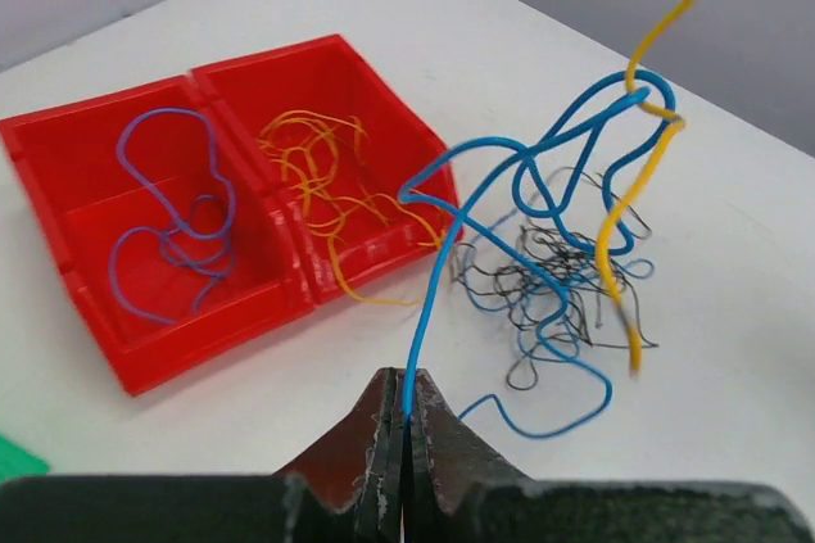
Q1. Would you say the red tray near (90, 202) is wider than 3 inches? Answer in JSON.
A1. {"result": true}

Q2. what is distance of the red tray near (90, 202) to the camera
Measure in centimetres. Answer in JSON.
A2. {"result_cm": 39.5}

